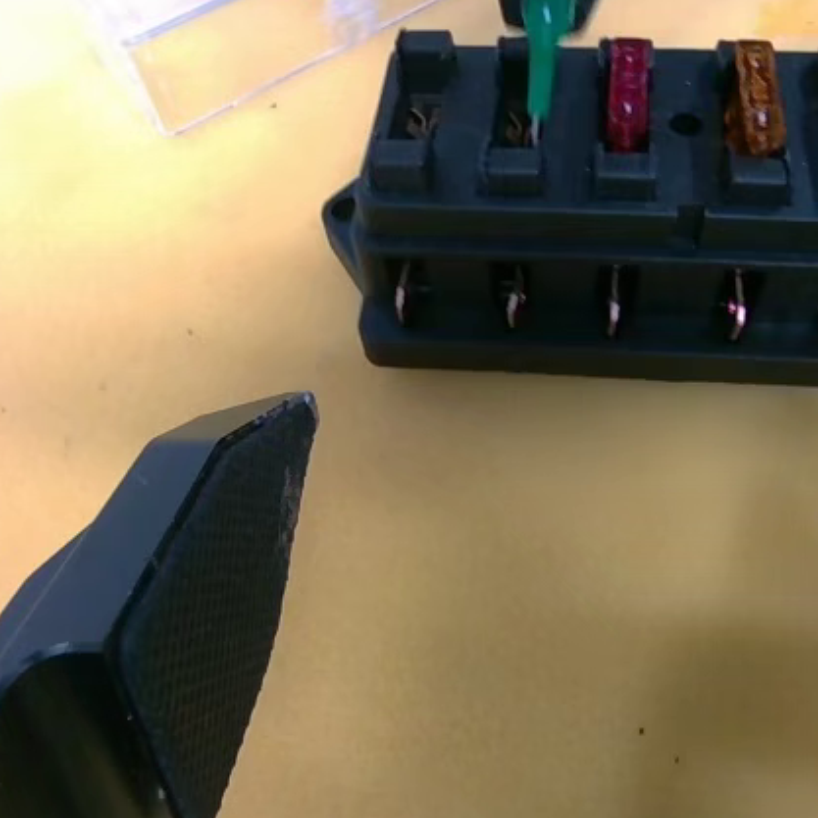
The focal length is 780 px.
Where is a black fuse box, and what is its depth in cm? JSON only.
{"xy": [681, 259], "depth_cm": 11.2}
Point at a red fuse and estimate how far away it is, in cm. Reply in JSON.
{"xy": [628, 53], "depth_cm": 11.6}
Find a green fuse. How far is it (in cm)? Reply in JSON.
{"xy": [550, 6], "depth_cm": 11.3}
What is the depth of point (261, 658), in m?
0.082
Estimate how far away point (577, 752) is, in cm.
9.5
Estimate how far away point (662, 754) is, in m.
0.095
